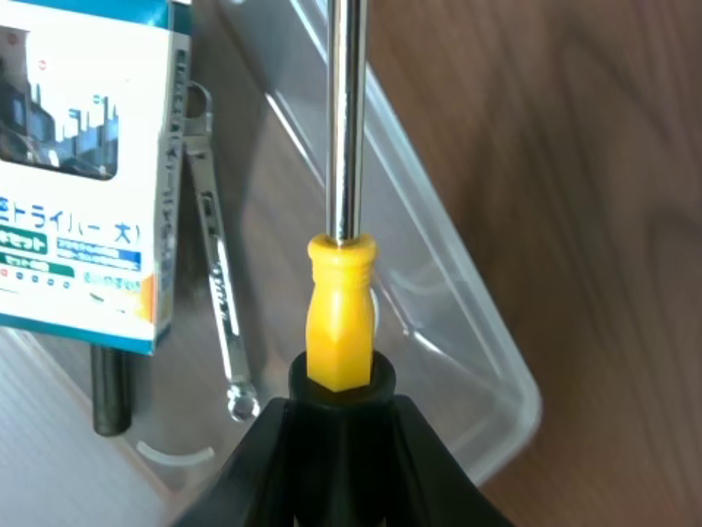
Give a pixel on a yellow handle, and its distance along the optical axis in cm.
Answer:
(340, 315), 8.0 cm

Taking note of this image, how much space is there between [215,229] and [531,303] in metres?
0.189

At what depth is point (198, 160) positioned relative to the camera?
0.226 metres

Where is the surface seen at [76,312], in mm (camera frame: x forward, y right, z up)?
(184, -110, -20)

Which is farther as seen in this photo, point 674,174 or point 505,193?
point 674,174

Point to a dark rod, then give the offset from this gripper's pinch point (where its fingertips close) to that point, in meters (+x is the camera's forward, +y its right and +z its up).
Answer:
(111,388), offset (0.126, -0.110, -0.025)

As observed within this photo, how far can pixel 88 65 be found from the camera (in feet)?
0.506

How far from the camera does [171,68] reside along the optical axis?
0.523ft

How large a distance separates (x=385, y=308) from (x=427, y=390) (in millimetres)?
58

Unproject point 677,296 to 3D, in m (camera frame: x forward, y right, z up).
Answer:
(0.318, 0.213, -0.021)

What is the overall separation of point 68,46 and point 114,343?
111mm

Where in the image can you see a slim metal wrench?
[211,249]

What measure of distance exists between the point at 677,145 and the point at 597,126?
6.0 cm

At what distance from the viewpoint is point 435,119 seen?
254mm

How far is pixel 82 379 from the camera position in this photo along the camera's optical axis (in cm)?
22.9

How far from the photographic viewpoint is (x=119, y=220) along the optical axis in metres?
0.170

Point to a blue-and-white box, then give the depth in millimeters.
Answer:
(72, 161), 164 millimeters

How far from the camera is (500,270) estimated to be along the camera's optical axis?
280mm

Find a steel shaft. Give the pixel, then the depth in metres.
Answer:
(345, 117), 0.072 metres

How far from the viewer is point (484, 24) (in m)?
0.253

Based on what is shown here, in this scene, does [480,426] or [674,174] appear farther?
[674,174]

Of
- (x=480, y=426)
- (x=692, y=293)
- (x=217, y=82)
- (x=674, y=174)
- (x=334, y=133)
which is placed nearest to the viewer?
(x=334, y=133)
